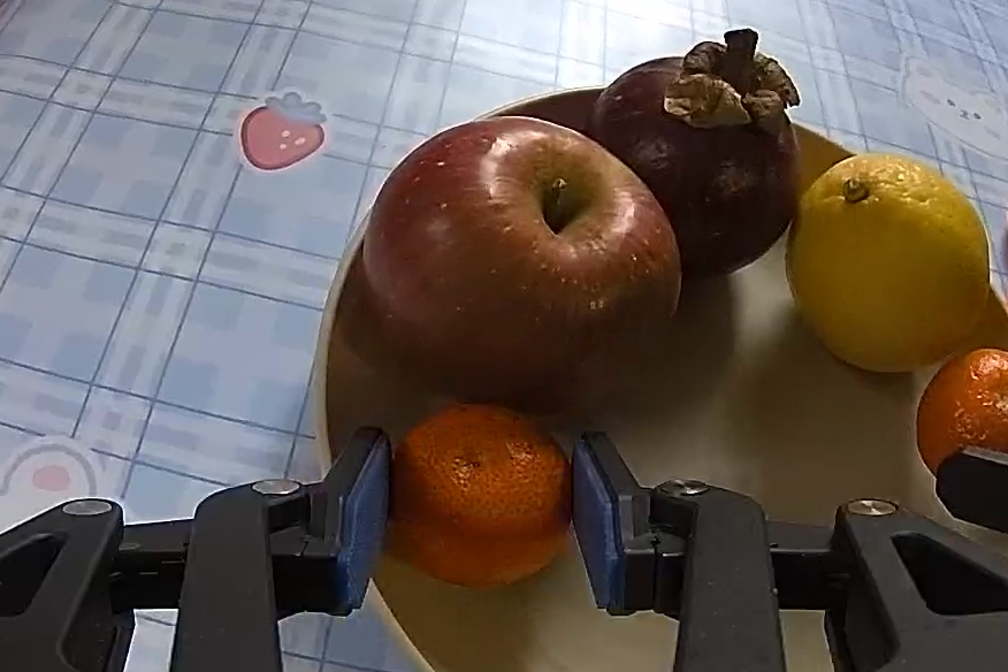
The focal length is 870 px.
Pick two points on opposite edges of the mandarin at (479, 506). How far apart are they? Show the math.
Actual span ~ 2.9 cm
Opposite edges: (476, 587), (485, 405)
Apparent span = sqrt((485 - 476)**2 + (587 - 405)**2) = 182 px
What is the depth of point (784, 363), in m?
0.195
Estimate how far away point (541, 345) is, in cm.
14.4
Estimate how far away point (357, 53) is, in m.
0.250
